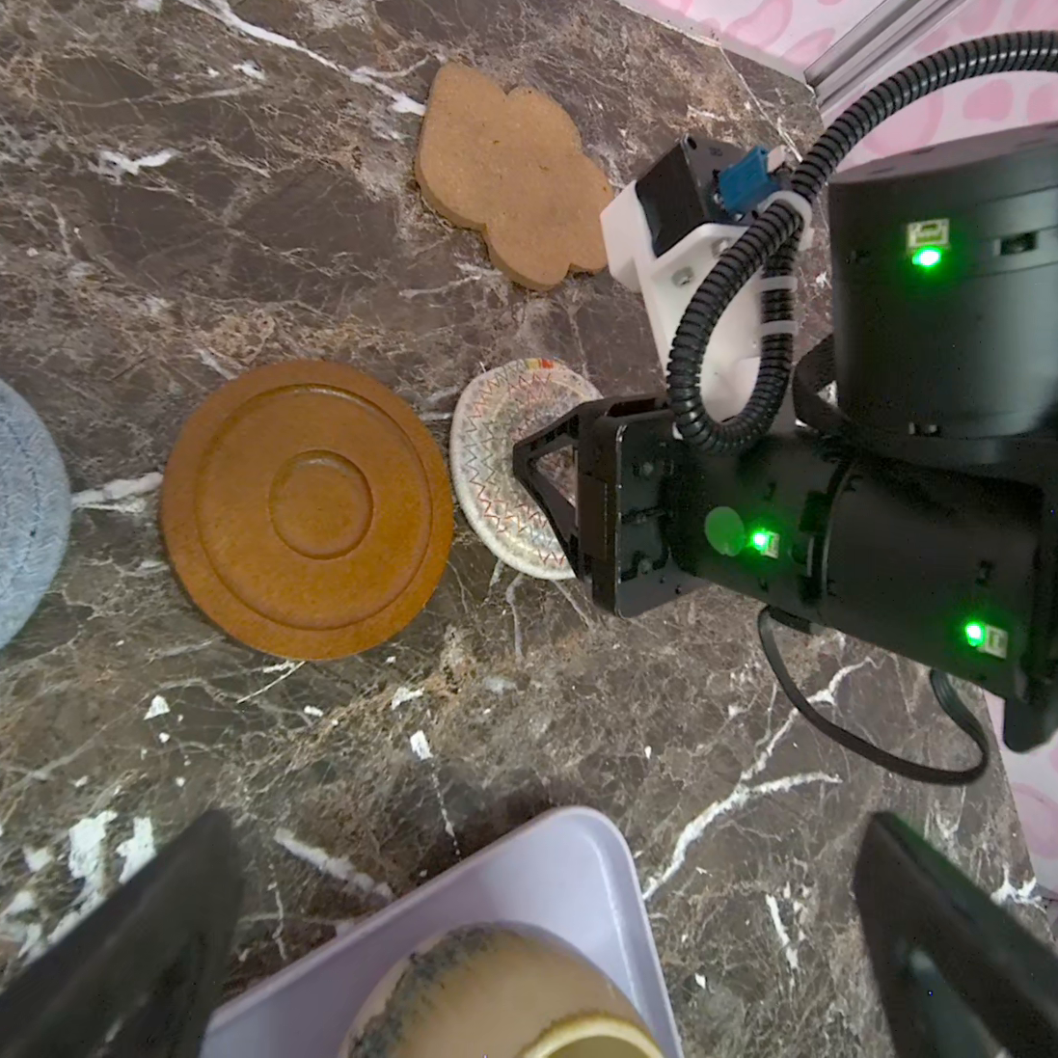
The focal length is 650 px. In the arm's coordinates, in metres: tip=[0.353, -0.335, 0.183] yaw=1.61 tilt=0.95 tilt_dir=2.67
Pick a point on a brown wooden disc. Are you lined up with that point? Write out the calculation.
Brown wooden disc: pixel (306, 489)
Going straight down, the gripper lands at: (261, 771)
Error right in the image ≈ 0.003 m
Error up in the image ≈ 0.095 m
Image right, in the arm's axes = (cos(yaw), sin(yaw)) = (cos(1.61), sin(1.61)) = (-0.039, 0.999)
Image up, in the arm's axes = (-sin(yaw), cos(yaw)) = (-0.999, -0.039)
Move = error right * image right + error up * image up = 0.003 * (-0.039, 0.999) + 0.095 * (-0.999, -0.039) = (-0.095, -0.001) m
New position = tip + move = (0.353, -0.335) + (-0.095, -0.001) = (0.258, -0.336) m
Distance to move = sqrt((-0.095)^2 + (-0.001)^2) = 0.095 m
Lined up (within 0.02 m)? 0.095 >= 0.02, so no
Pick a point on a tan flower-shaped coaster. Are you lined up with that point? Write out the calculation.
Tan flower-shaped coaster: pixel (504, 172)
Going straight down, the gripper lands at: (261, 771)
Error right in the image ≈ 0.086 m
Error up in the image ≈ 0.274 m
Image right, in the arm's axes = (cos(yaw), sin(yaw)) = (cos(1.61), sin(1.61)) = (-0.039, 0.999)
Image up, in the arm's axes = (-sin(yaw), cos(yaw)) = (-0.999, -0.039)
Move = error right * image right + error up * image up = 0.086 * (-0.039, 0.999) + 0.274 * (-0.999, -0.039) = (-0.277, 0.075) m
New position = tip + move = (0.353, -0.335) + (-0.277, 0.075) = (0.076, -0.260) m
Distance to move = sqrt((-0.277)^2 + 0.075^2) = 0.287 m
Lined up (within 0.02 m)? 0.287 >= 0.02, so no
